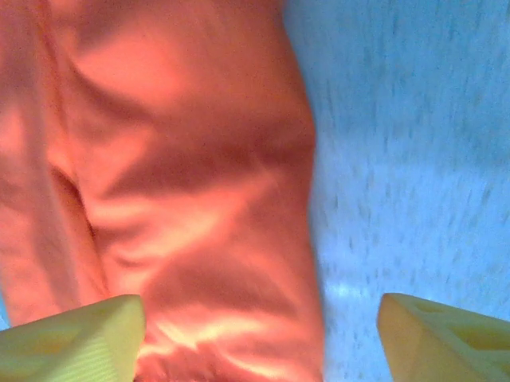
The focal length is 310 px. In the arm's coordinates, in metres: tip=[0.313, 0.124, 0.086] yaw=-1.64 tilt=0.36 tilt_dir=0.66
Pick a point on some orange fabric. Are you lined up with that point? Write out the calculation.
Orange fabric: at (156, 127)
Spot straight below the gripper: (293, 235)
Offset right in the image: about -0.071 m
Offset up in the image: about 0.055 m
Image right, in the arm's axes = (cos(yaw), sin(yaw)) = (cos(-1.64), sin(-1.64)) = (-0.069, -0.998)
Image up, in the arm's axes = (-sin(yaw), cos(yaw)) = (0.998, -0.069)
Move = offset right * image right + offset up * image up = -0.071 * (-0.069, -0.998) + 0.055 * (0.998, -0.069) = (0.060, 0.067) m
Target = tip + move = (0.313, 0.124) + (0.060, 0.067) = (0.373, 0.191) m
Distance to move = sqrt(0.060^2 + 0.067^2) = 0.090 m
Lined up (within 0.02 m)? 0.090 >= 0.02, so no
